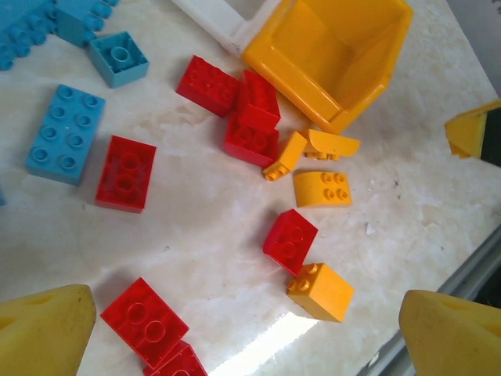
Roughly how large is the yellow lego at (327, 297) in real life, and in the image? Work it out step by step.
True size ≈ 4.8 cm
Edges: (299, 273), (345, 313)
Size in the image = √((345 - 299)² + (313 - 273)²) = 61 px
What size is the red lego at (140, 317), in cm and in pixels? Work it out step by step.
True size ≈ 4.7 cm
Edges: (120, 296), (172, 349)
Size in the image = √((172 - 120)² + (349 - 296)²) = 74 px
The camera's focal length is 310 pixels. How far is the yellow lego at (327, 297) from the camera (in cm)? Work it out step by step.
Distance from the camera = focal length · true size / size in the image = 310 · 4.8 / 61 = 24.4 cm
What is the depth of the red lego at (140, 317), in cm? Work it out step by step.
Distance from the camera = focal length · true size / size in the image = 310 · 4.7 / 74 = 19.7 cm
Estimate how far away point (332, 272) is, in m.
0.25
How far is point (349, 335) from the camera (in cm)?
28.2
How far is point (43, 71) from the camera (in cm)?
22.8
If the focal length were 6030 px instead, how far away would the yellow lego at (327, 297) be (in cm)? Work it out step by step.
Distance from the camera = focal length · true size / size in the image = 6030 · 4.8 / 61 = 474.5 cm
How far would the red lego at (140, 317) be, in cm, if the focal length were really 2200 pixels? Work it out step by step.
Distance from the camera = focal length · true size / size in the image = 2200 · 4.7 / 74 = 139.7 cm
